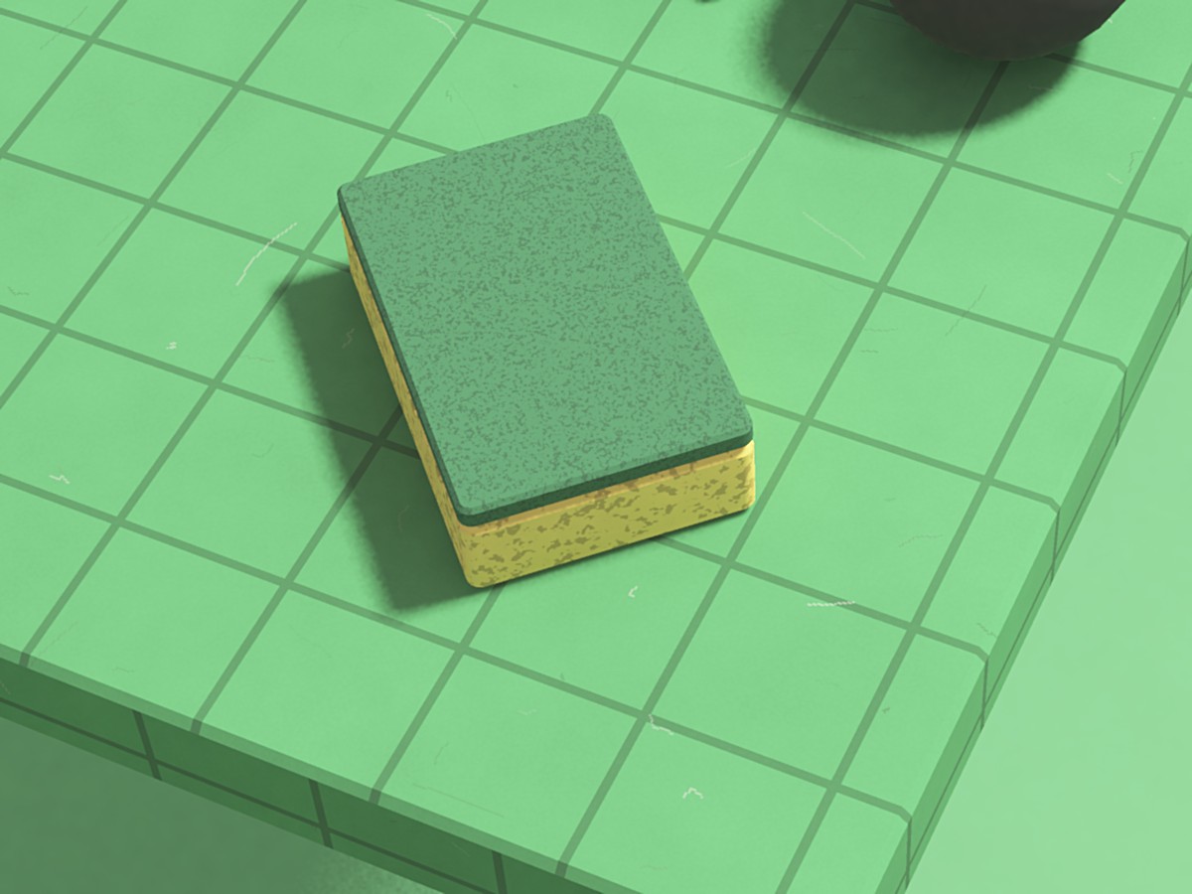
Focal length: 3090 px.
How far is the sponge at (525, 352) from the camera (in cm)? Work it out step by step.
True size ≈ 6.5 cm
Opposite edges: (399, 400), (691, 290)
Size in the image = sqrt((691 - 399)^2 + (400 - 290)^2) = 312 px
Distance from the camera = focal length * true size / size in the image = 3090 * 6.5 / 312 = 64.4 cm
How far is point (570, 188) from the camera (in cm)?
66.4
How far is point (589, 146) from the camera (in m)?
0.671
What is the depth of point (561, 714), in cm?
61.3
